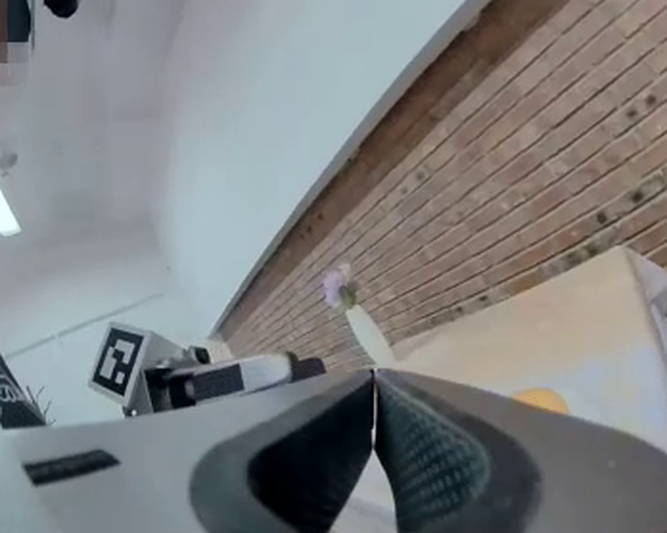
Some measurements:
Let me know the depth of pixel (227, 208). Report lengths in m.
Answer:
1.723 meters
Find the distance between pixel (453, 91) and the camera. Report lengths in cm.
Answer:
72.7 centimeters
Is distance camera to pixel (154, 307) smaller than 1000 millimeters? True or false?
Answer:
False
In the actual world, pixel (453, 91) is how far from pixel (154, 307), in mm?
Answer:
3736 millimeters
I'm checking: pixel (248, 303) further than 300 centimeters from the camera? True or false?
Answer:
False
